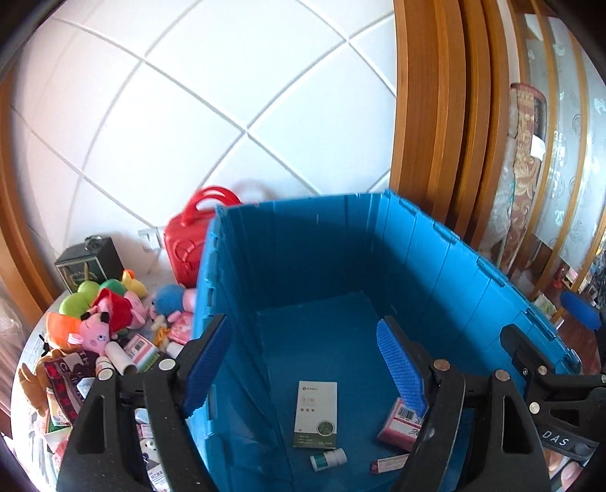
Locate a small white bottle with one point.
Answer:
(328,459)

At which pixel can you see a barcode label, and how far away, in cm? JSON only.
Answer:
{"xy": [400, 422], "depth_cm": 29.8}

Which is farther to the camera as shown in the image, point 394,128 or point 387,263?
point 394,128

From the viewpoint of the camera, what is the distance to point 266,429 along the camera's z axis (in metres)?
0.260

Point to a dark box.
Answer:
(89, 261)

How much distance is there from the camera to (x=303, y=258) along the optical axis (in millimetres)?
555

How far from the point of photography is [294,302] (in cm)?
61.5

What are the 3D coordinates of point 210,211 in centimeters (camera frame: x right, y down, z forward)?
(-24.4, -12.0, 57.8)

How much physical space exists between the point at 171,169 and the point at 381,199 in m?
0.589

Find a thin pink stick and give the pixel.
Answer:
[388,463]

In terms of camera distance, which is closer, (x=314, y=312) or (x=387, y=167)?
(x=314, y=312)

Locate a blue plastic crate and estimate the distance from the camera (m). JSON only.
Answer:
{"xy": [322, 242], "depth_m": 0.549}

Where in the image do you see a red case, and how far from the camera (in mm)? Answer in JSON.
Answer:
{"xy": [189, 242], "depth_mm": 537}

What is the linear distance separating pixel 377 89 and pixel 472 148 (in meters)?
0.359

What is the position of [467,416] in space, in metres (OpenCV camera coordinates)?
(0.303, 0.293, 0.267)

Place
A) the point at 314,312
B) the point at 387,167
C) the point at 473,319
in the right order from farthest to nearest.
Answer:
the point at 387,167 → the point at 314,312 → the point at 473,319

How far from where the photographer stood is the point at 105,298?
40.7 cm

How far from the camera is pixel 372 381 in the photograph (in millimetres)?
426

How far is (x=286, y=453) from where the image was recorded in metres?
0.302

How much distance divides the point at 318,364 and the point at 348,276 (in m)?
0.252

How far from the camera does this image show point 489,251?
0.814 metres

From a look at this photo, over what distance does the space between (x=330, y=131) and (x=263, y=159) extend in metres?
0.214

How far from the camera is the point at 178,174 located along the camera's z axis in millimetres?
586
